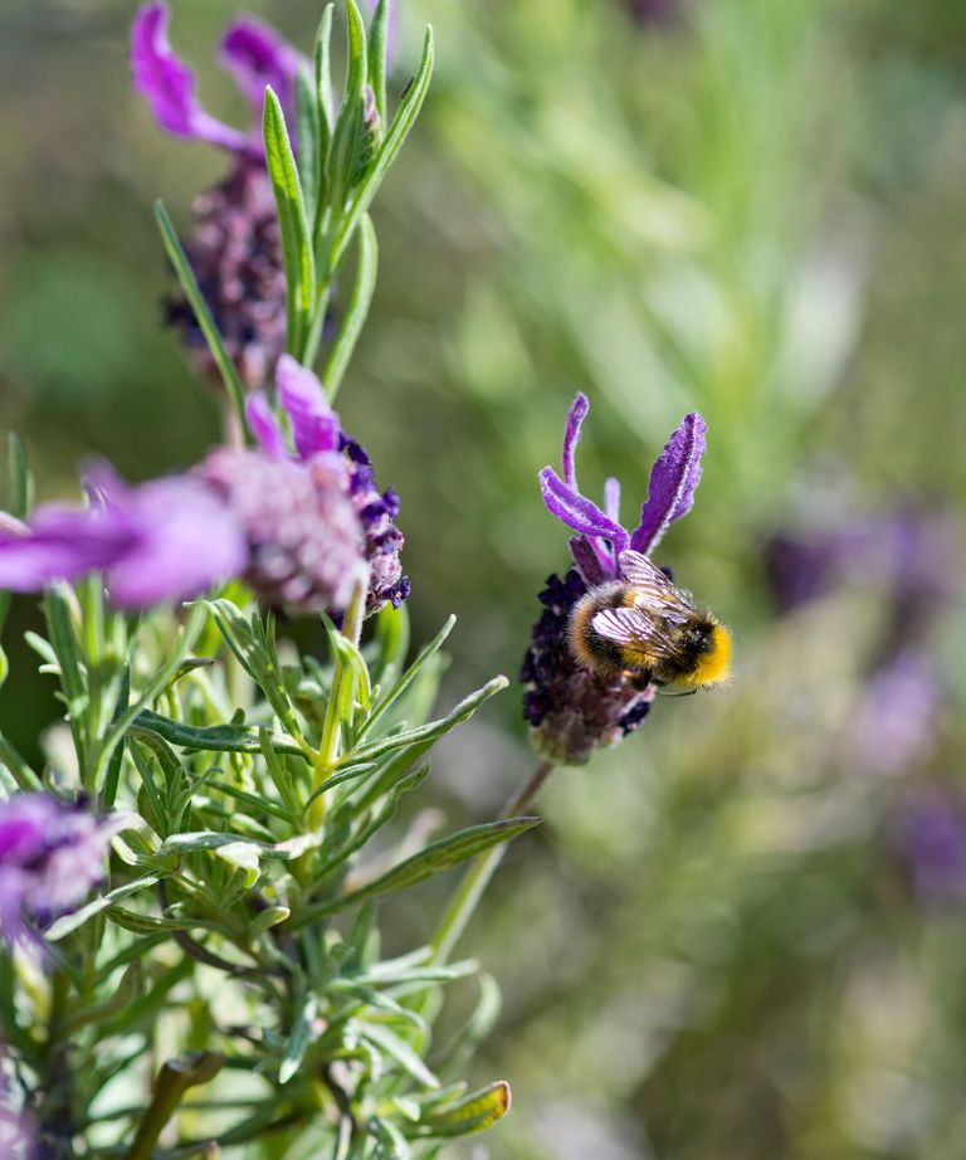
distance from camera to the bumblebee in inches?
about 7.8 in
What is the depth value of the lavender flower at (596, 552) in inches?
about 7.6 in
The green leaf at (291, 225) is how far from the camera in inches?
about 7.5 in
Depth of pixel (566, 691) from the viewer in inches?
about 7.9 in
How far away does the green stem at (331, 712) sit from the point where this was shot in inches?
about 7.0 in
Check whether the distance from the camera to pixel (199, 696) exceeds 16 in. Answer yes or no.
no
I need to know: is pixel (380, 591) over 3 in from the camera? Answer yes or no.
yes
